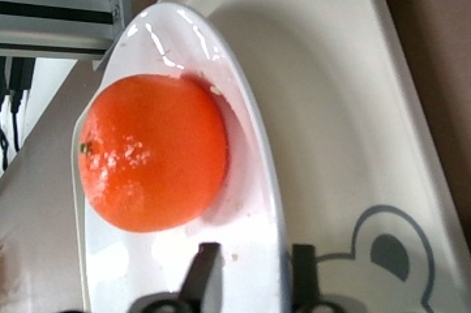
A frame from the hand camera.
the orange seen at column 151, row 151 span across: 6.6 cm
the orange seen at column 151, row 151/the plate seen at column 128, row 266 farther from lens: the plate
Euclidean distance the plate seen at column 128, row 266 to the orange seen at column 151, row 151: 14.4 cm
